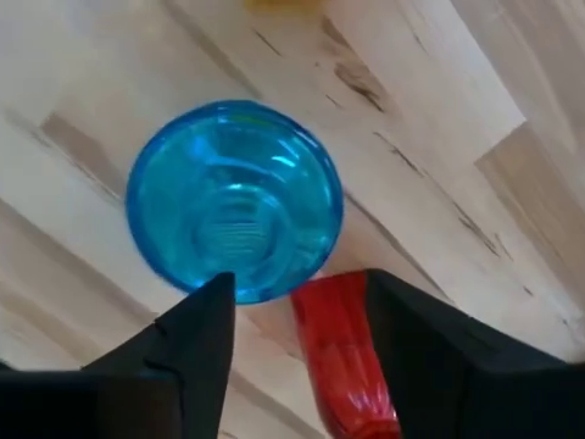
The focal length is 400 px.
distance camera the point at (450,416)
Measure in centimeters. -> 6.8 cm
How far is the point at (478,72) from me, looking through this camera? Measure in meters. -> 0.193 m
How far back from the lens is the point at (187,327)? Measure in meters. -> 0.071 m
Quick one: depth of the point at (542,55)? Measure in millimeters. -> 193 mm
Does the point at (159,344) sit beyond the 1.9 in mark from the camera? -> Yes
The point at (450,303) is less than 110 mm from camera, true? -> No
